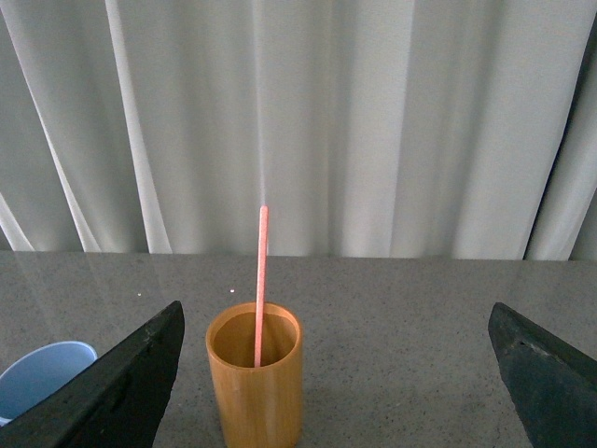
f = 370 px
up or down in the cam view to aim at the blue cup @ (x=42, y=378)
down
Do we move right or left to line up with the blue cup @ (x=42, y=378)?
left
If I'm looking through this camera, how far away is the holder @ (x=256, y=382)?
11.2 in
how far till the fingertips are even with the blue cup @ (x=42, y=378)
5.7 in
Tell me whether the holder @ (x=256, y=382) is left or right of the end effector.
left
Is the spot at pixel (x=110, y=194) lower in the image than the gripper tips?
no
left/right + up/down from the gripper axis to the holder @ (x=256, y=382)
left: 1.6 in and down: 6.9 in
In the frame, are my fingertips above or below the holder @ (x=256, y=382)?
above
